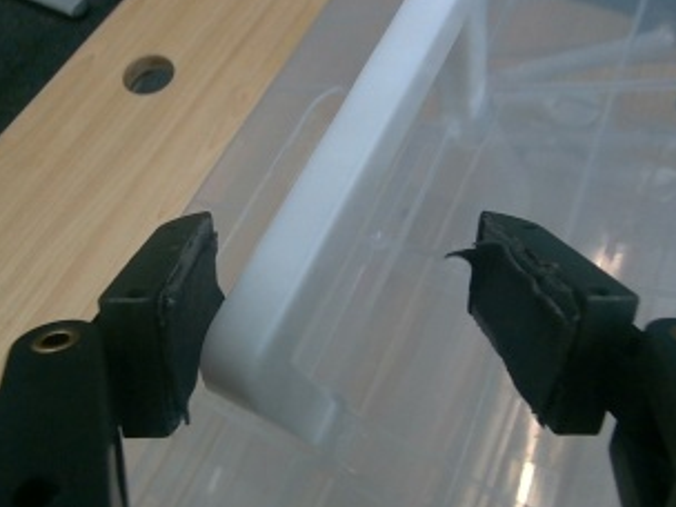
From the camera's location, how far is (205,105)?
1.411 feet

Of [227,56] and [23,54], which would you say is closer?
[227,56]

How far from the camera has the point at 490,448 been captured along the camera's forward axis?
1.027 feet

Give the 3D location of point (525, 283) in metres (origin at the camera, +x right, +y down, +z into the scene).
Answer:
(0.033, 0.005, 0.087)

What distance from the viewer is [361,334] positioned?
34.3 cm

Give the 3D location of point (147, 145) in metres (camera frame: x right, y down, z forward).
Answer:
(-0.167, -0.094, 0.413)

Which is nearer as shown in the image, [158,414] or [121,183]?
[158,414]

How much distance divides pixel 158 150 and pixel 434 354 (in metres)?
0.283

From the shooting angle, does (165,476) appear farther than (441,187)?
No

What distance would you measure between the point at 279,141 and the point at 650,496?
15.02 inches

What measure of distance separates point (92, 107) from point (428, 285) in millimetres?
340

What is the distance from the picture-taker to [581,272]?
0.083 meters

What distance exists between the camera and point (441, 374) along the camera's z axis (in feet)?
1.089

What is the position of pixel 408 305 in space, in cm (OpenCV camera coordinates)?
(5.0, 3.8, 35.2)

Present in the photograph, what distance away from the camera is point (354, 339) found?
1.121ft

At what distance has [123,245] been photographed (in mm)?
374

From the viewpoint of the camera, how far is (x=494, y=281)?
99mm

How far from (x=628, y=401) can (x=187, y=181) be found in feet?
1.227

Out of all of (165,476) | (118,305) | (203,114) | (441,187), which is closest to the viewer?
(118,305)

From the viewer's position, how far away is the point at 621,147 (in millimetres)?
404

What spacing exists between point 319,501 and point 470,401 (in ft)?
0.385

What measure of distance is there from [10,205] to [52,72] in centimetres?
115.5

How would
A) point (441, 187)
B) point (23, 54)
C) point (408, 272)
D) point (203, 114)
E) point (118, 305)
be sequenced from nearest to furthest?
point (118, 305)
point (408, 272)
point (441, 187)
point (203, 114)
point (23, 54)
